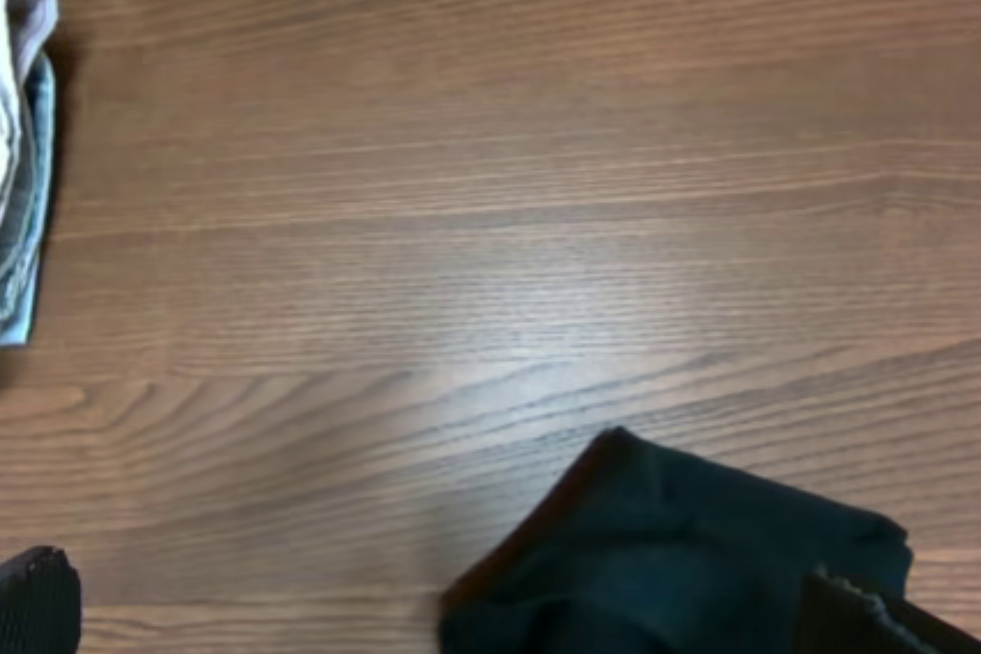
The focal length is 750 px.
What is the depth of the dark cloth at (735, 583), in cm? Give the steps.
True size: about 24.7 cm
Endpoints: (459, 583), (903, 583)
Size in the image = 903 - 459 = 444 px
Distance = focal length * true size / size in the image = 750 * 24.7 / 444 = 41.7 cm
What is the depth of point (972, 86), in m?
0.47
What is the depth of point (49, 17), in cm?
39.9
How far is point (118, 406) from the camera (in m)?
0.43
